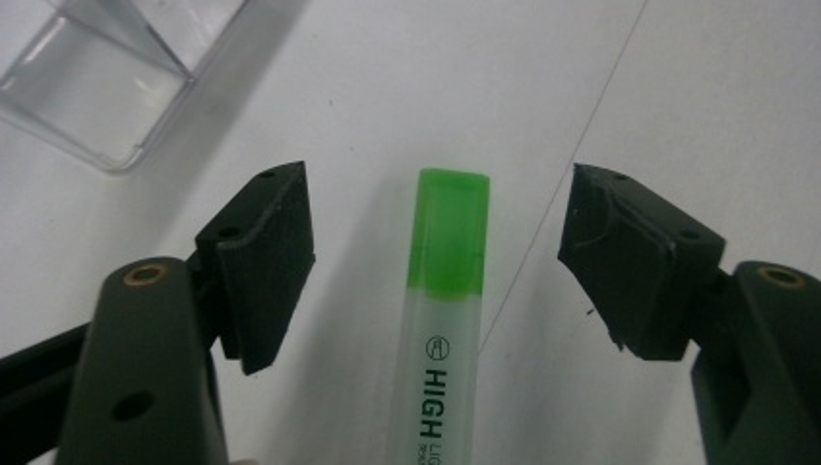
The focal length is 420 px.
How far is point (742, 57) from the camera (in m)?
0.166
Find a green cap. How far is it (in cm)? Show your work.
Location: (446, 272)
Opposite edges: (444, 299), (453, 172)
Apparent size = sqrt((453 - 444)^2 + (299 - 172)^2) = 127 px
Physical size ≈ 4.0 cm
Depth = focal length * physical size / apparent size = 420 * 4.0 / 127 = 13.2 cm
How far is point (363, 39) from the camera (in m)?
0.160
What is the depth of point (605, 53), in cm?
16.2
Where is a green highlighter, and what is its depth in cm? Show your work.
Location: (434, 388)
Opposite edges: (404, 316), (479, 322)
Apparent size = sqrt((479 - 404)^2 + (322 - 316)^2) = 75 px
Physical size ≈ 2.3 cm
Depth = focal length * physical size / apparent size = 420 * 2.3 / 75 = 12.9 cm
